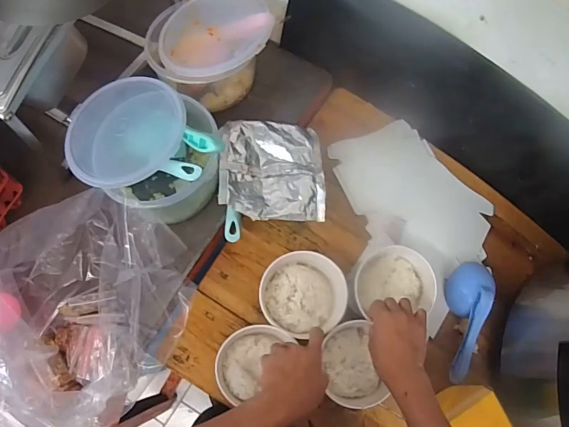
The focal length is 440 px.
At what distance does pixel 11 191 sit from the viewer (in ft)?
2.040

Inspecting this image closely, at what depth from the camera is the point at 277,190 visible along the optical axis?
0.661 meters

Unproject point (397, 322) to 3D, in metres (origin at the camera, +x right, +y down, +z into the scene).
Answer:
(0.149, 0.138, 0.548)

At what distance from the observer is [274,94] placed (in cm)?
73.9

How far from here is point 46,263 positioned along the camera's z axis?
1.883 feet

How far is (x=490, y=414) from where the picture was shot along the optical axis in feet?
1.705

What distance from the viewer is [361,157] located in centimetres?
76.2

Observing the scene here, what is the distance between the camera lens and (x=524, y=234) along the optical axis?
748mm

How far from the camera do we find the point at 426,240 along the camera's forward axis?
0.724 metres

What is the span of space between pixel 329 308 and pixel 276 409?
23.2 centimetres

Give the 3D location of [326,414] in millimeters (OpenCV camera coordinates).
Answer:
(66, 307, 625)

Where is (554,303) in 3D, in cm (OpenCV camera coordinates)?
(50.4, 14.3, 69.7)

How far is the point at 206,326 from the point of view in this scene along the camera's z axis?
2.165ft

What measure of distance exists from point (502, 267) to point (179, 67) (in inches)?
24.96

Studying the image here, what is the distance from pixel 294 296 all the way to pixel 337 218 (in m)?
0.167

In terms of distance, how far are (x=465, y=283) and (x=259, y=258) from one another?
34.1 cm
